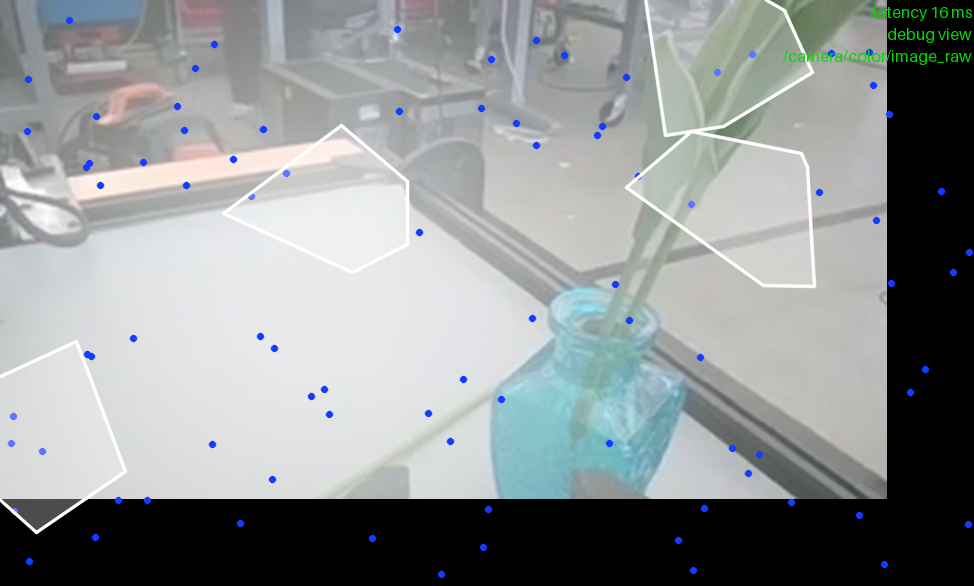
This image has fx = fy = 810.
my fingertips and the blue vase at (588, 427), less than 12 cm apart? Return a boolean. False
